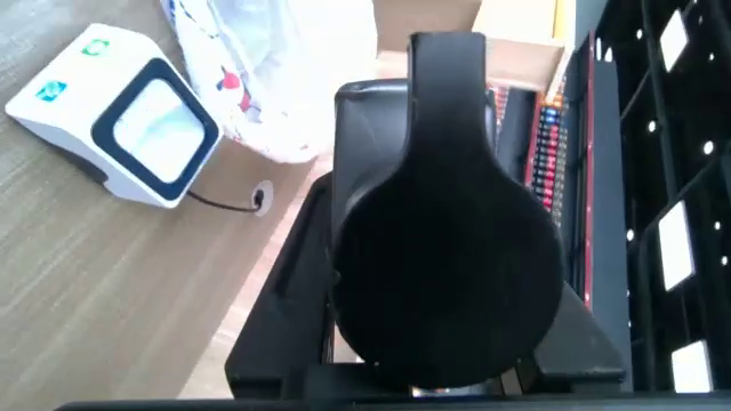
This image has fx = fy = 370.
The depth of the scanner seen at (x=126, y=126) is 26 cm.
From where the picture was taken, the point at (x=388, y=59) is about 92 cm away.
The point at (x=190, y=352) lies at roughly 48 cm from the camera.
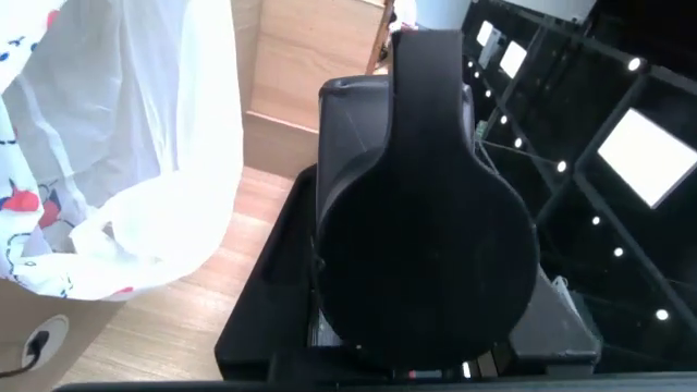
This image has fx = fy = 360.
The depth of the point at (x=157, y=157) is 39 cm.
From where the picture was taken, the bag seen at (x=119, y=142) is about 37 cm away.
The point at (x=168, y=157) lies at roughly 39 cm from the camera.
